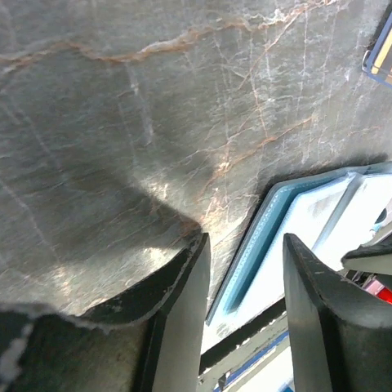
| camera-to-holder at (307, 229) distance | 21 cm. |
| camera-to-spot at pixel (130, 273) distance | 14 cm. |
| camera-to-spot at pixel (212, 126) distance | 11 cm. |
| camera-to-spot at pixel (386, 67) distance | 15 cm. |
